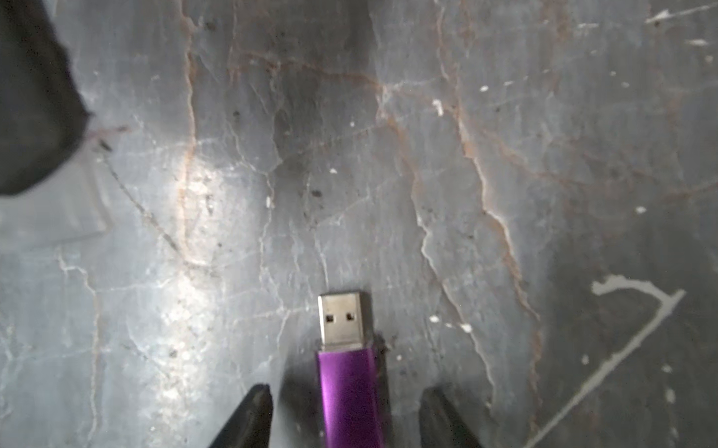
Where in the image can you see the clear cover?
[88,203]

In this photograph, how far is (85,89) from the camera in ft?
0.343

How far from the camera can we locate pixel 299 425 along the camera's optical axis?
104mm

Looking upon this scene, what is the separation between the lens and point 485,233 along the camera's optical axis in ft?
0.333

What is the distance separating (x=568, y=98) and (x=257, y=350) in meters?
0.119

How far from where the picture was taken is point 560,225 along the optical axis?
0.101 meters

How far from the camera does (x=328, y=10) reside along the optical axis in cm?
10.2

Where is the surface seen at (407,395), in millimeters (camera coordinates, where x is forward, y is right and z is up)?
(103, 15, -48)

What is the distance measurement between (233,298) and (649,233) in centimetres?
12.6

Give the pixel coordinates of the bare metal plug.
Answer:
(343, 322)

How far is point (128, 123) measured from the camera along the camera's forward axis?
10.4 centimetres

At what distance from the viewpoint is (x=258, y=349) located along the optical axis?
0.342 feet

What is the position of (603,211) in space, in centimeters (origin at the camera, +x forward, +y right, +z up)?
(10.0, 7.2, 0.4)

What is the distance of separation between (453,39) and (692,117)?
7.2cm

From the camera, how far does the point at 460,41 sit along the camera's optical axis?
0.101 metres

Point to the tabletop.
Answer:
(560, 121)

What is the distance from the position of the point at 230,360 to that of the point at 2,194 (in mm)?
92
